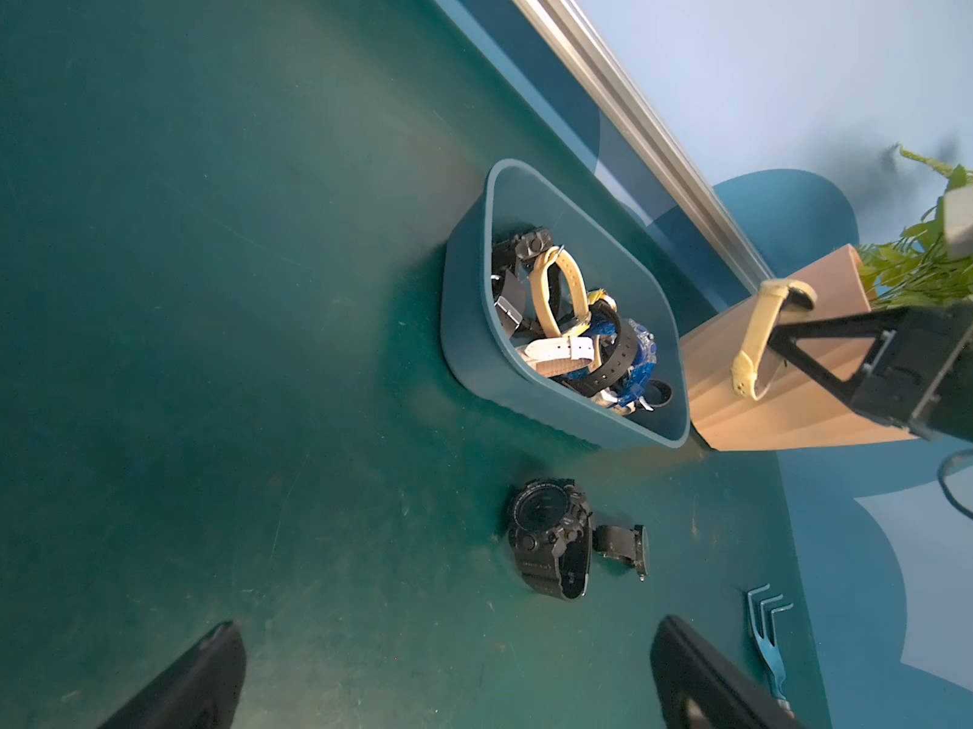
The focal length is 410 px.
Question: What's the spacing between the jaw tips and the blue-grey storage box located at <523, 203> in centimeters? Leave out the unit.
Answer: 28.4

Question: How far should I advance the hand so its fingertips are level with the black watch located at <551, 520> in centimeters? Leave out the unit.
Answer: 12.5

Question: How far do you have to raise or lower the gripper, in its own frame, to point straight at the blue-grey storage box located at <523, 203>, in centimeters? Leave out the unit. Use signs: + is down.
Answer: -6.1

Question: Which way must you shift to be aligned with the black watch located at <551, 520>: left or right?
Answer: right

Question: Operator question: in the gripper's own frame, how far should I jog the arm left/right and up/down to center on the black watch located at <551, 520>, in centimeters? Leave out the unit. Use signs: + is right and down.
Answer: 6.2, 9.6

